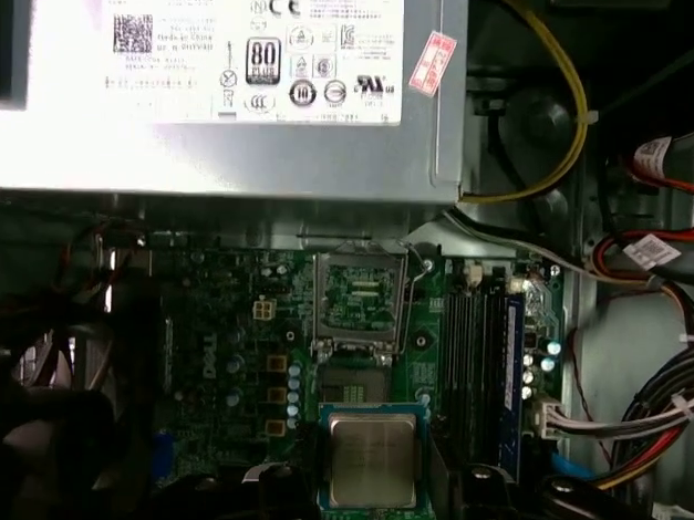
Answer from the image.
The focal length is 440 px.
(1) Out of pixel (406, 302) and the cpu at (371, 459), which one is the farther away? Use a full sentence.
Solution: From the camera's viewpoint, the farther of pixel (406, 302) and the cpu at (371, 459) is pixel (406, 302).
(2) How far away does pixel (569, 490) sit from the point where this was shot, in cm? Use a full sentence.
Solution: The distance from the camera to pixel (569, 490) is 10 centimetres.
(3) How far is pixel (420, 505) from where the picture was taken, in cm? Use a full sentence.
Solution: Along the camera's viewing axis, pixel (420, 505) is 15 centimetres out.
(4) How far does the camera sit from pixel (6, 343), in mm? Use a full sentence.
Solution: Along the camera's viewing axis, pixel (6, 343) is 117 millimetres out.
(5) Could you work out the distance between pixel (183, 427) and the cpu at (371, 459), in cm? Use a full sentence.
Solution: The 3D distance between pixel (183, 427) and the cpu at (371, 459) comes to 15 centimetres.
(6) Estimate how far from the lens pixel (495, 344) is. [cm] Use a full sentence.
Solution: From where the picture was taken, pixel (495, 344) is about 24 centimetres away.
